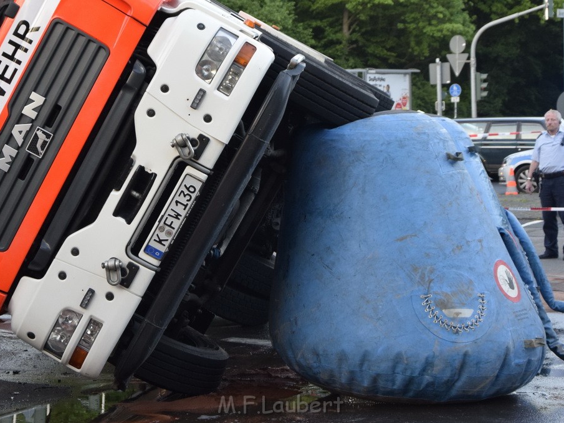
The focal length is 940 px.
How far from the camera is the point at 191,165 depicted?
448 cm

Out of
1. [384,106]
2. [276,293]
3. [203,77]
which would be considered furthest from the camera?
[384,106]

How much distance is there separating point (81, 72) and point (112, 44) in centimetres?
20

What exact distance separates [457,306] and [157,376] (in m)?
1.62

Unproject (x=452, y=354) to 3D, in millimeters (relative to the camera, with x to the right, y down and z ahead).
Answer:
(850, 716, 4705)

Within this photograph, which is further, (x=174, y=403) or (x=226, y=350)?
(x=226, y=350)

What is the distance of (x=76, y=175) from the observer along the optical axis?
4526 mm

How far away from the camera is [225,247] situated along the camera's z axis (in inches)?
208

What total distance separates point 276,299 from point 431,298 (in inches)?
37.8

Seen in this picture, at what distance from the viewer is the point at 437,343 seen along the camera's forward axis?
15.5 ft

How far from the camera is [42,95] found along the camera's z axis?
455cm

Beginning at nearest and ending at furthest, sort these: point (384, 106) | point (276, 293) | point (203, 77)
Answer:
point (203, 77)
point (276, 293)
point (384, 106)

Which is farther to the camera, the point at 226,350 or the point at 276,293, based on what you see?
the point at 226,350

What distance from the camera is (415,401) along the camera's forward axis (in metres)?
4.89

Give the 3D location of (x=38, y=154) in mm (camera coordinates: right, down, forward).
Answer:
(-1173, -276, 4529)

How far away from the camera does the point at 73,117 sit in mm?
4530

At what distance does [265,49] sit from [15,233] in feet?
4.90

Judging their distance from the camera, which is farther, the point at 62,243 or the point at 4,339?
the point at 4,339

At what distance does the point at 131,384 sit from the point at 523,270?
244cm

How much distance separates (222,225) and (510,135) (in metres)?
20.0

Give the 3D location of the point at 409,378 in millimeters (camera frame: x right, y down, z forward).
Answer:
(639, 840, 4732)

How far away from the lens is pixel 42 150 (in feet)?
14.9

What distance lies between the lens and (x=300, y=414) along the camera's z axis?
4910mm
